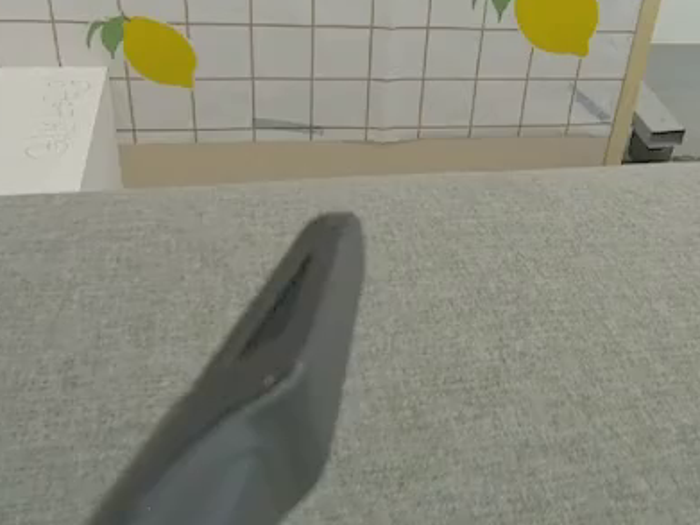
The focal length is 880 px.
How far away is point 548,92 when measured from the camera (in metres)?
0.792

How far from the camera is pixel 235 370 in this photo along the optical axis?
0.086 m

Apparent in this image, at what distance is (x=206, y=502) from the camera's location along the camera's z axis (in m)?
0.074

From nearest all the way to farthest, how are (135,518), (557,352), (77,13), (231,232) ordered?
(135,518) → (557,352) → (231,232) → (77,13)

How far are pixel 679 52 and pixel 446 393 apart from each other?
3.200ft

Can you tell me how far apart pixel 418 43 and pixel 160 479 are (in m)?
0.706

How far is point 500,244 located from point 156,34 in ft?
1.797

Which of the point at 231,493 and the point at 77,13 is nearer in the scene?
the point at 231,493

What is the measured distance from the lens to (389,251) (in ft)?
0.768

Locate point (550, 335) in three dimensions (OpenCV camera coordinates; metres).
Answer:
(0.048, 0.017, 0.206)

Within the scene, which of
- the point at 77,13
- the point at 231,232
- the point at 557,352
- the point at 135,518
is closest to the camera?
the point at 135,518

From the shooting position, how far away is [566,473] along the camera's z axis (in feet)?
0.566

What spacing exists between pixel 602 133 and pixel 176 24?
0.409 m

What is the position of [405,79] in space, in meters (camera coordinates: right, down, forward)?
(0.049, -0.165, 0.769)

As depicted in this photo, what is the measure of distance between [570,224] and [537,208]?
0.013 meters

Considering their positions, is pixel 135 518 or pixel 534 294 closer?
pixel 135 518

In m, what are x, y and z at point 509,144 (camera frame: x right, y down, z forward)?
(0.153, -0.116, 0.823)

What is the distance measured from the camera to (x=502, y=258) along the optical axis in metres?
0.232

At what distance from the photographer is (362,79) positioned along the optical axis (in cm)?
76.5

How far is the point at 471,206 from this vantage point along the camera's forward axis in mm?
256

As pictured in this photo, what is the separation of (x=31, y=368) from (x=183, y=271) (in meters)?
0.043

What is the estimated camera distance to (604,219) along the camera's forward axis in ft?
0.832

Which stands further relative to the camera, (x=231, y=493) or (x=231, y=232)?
(x=231, y=232)
